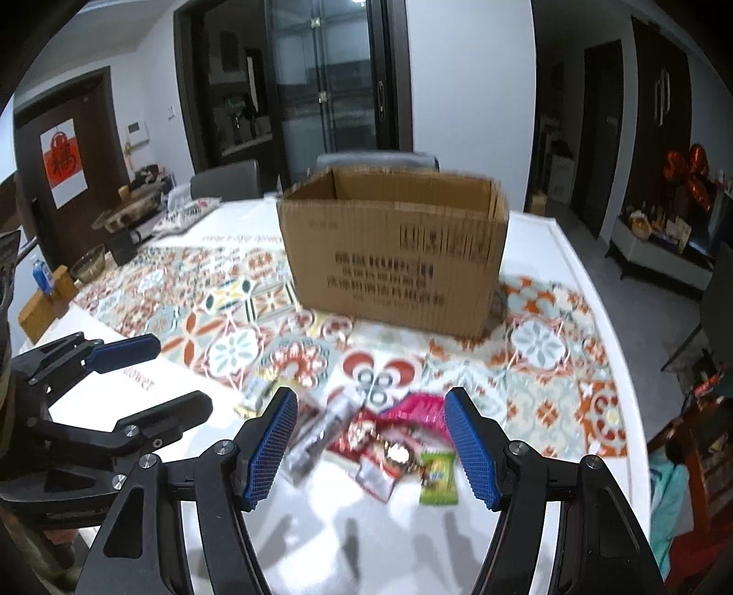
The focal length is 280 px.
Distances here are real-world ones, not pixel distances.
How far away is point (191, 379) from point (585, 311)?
0.551 meters

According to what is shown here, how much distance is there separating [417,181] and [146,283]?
59.2 cm

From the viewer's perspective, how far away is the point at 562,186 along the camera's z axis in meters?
2.571

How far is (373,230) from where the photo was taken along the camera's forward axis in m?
0.255

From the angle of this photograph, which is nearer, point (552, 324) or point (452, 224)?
point (452, 224)

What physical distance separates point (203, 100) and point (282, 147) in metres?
0.873

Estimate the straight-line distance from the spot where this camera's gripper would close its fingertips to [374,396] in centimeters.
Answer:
14.8

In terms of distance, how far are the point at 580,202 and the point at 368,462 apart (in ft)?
11.429

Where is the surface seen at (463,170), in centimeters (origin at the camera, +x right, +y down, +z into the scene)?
(46.6, -72.6, 122.7)

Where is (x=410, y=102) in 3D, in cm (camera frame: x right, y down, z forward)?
(19.1, -101.6, 105.9)

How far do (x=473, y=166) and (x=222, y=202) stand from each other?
1.151 metres

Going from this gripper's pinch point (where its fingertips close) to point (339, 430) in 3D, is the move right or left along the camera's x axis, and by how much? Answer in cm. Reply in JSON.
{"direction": "left", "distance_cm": 2.9}

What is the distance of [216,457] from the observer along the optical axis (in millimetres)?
70

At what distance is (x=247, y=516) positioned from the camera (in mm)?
180

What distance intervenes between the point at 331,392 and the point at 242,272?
31.0 cm

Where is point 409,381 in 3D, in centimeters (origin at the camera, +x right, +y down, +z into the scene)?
(4.0, 6.8, 28.1)

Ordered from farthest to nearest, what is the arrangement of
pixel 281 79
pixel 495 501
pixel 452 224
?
pixel 281 79 > pixel 452 224 > pixel 495 501

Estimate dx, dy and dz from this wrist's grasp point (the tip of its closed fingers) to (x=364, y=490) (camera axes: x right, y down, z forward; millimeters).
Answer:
(-6, 108, 72)

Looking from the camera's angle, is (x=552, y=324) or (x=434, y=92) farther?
(x=434, y=92)

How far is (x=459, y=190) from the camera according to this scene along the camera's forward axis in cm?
33.0

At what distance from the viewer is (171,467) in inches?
2.56

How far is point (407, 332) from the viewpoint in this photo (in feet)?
1.087

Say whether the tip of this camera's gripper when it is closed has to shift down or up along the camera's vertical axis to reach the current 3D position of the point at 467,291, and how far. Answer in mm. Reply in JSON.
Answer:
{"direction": "up", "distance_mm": 60}

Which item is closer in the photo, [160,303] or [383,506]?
[383,506]

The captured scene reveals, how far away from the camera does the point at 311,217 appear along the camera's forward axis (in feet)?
0.874

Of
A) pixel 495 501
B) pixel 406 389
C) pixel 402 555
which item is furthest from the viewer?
pixel 406 389

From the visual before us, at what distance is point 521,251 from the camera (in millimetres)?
459
